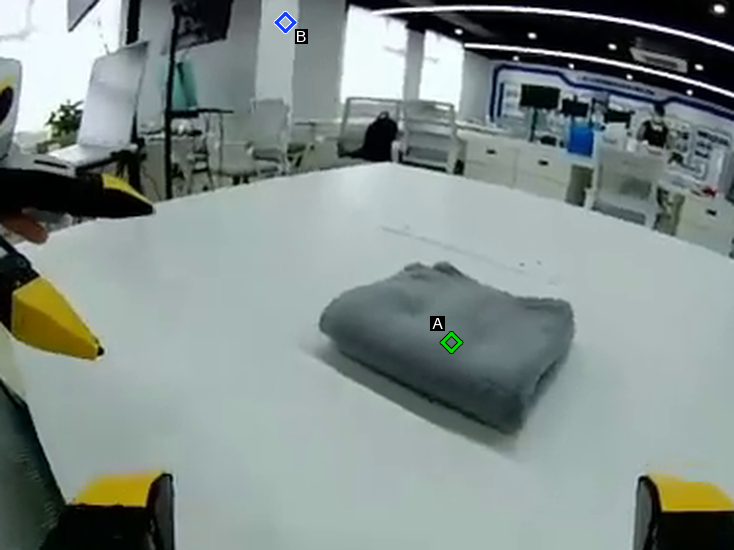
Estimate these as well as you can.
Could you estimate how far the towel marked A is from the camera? Approximately 0.32 metres.
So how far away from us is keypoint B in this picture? Approximately 4.02 metres.
